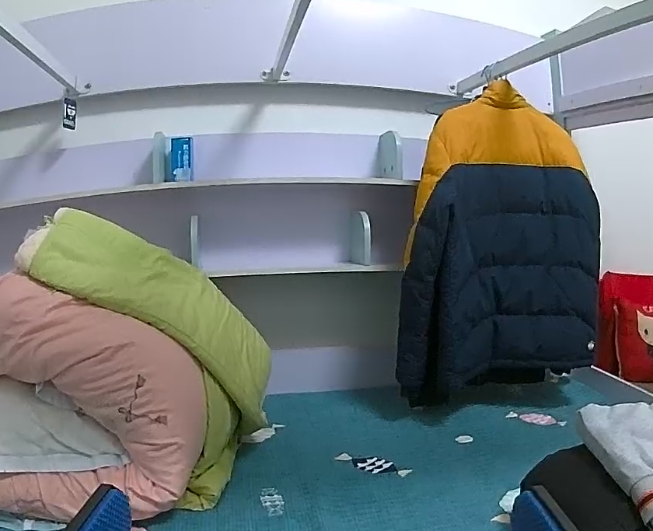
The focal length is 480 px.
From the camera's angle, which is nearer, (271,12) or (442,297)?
(442,297)

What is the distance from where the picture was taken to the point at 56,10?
1117mm

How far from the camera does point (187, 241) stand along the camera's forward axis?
1251mm

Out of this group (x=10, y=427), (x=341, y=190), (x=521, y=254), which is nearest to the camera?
(x=10, y=427)

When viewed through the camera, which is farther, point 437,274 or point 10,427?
point 437,274

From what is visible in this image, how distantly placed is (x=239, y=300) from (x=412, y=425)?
595 millimetres

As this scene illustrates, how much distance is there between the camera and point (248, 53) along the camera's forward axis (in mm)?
1243

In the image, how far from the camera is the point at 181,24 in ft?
3.915

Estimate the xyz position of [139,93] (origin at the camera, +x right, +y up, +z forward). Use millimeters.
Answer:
(-525, 513, 1235)

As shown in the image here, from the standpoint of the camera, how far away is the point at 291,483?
0.872m

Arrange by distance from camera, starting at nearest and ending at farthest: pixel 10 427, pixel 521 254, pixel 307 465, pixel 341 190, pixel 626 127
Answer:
pixel 10 427
pixel 307 465
pixel 521 254
pixel 341 190
pixel 626 127

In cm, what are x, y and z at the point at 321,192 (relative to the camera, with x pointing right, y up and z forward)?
(-1.4, 20.5, 131.7)

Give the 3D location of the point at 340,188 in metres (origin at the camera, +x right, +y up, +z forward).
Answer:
(0.038, 0.217, 1.323)

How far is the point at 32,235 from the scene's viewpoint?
0.795m

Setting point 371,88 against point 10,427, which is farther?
point 371,88

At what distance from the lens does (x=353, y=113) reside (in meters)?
1.365

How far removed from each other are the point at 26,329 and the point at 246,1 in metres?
1.053

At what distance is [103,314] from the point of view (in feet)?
2.566

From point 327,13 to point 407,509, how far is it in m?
1.310

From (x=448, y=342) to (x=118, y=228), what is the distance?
780mm

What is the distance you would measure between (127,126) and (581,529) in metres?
1.389

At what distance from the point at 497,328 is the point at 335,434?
0.489 m

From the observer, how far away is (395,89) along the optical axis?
4.403ft
